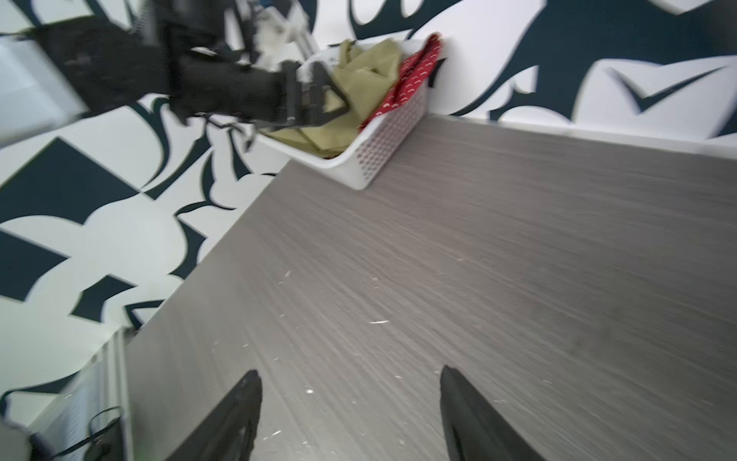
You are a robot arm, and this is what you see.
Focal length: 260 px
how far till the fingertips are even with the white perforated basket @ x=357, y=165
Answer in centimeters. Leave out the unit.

33.4

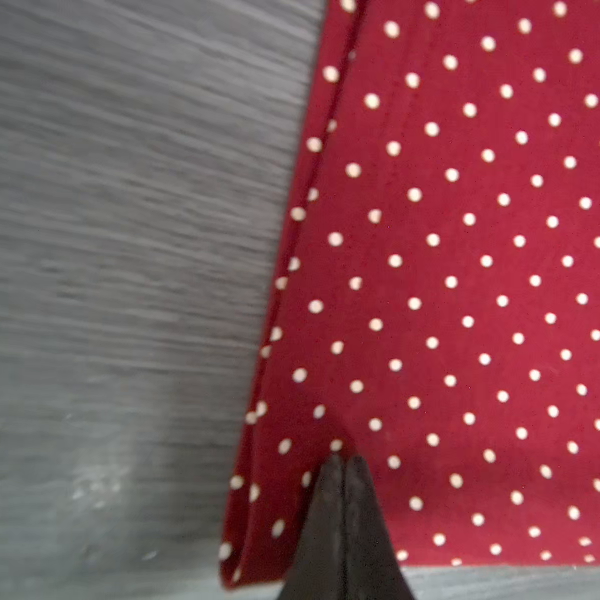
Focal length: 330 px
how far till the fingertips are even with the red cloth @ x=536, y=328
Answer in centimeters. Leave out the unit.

2.2

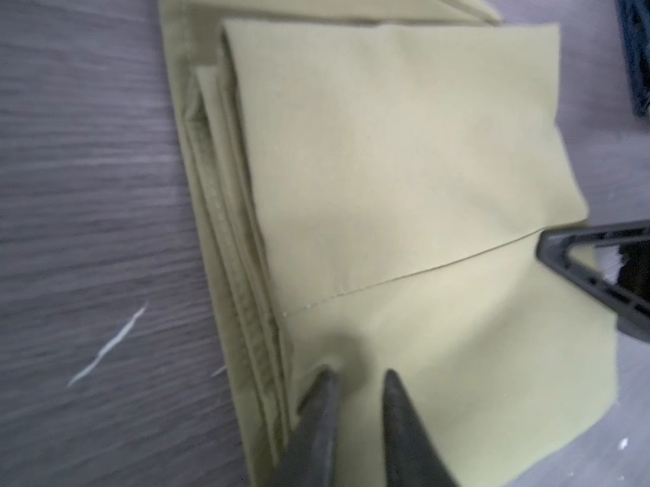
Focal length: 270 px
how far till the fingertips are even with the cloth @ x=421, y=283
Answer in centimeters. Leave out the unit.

2.7

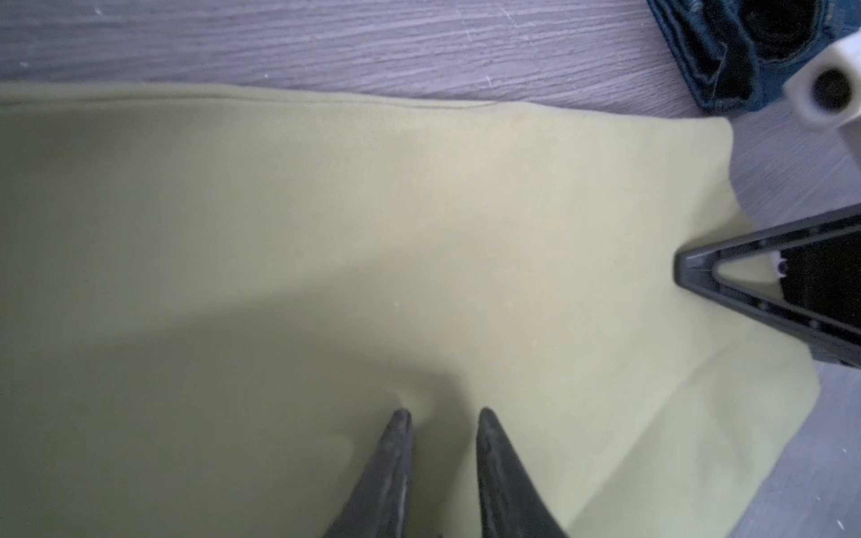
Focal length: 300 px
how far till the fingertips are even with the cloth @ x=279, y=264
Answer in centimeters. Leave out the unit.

2.0

